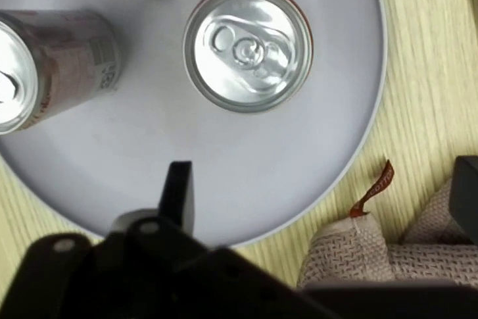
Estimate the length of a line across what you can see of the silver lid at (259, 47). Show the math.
Physical size ≈ 5.4 cm
Opposite edges: (184, 47), (311, 47)
Size in the image = 311 - 184 = 127 px
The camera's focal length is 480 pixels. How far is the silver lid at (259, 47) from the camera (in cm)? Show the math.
Distance from the camera = focal length · physical size / size in the image = 480 · 5.4 / 127 = 20.4 cm
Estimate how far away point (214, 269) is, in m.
0.091
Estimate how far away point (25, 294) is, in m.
0.090
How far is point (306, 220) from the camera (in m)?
0.331
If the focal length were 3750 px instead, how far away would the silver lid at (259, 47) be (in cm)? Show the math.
Distance from the camera = focal length · physical size / size in the image = 3750 · 5.4 / 127 = 159.4 cm
